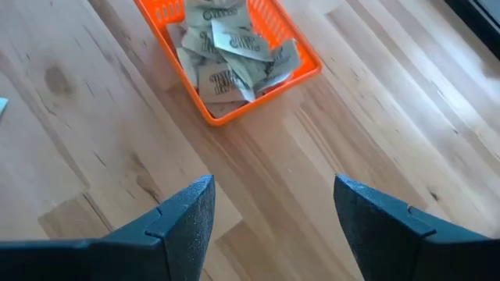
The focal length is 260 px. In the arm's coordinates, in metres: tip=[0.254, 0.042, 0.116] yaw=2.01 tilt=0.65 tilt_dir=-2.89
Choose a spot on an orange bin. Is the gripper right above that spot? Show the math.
Orange bin: pixel (162, 12)
Spot straight below the gripper: (243, 200)
Error right in the image ≈ -0.087 m
Error up in the image ≈ 0.181 m
Image right, in the arm's axes = (cos(yaw), sin(yaw)) = (cos(2.01), sin(2.01)) = (-0.425, 0.905)
Image up, in the arm's axes = (-sin(yaw), cos(yaw)) = (-0.905, -0.425)
Move = error right · image right + error up · image up = -0.087 · (-0.425, 0.905) + 0.181 · (-0.905, -0.425) = (-0.127, -0.156) m
Goal = tip + move = (0.254, 0.042) + (-0.127, -0.156) = (0.127, -0.114) m
Length of the move = √((-0.127)² + (-0.156)²) = 0.201 m
Lined up (within 0.02 m)? 0.201 ≥ 0.02, so no
